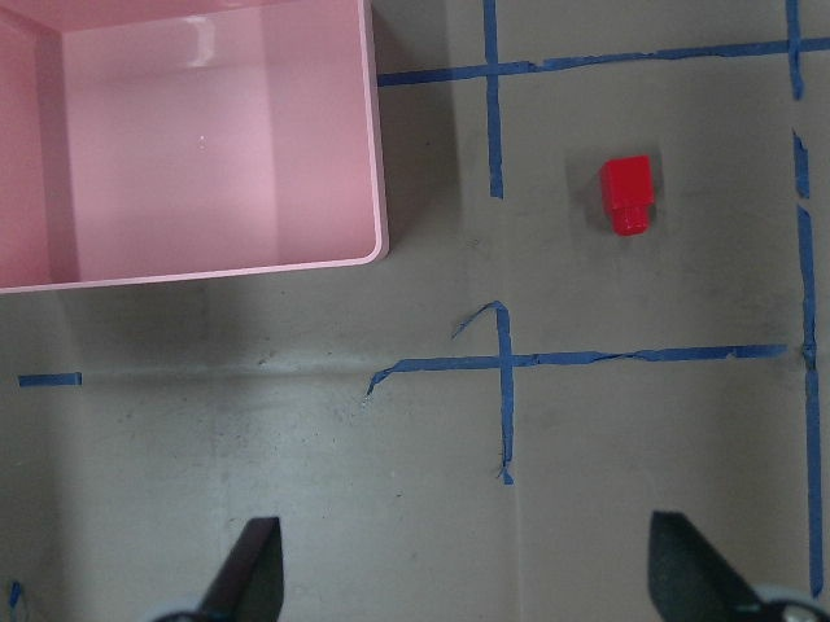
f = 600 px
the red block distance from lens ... 45 cm
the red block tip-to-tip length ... 6 cm
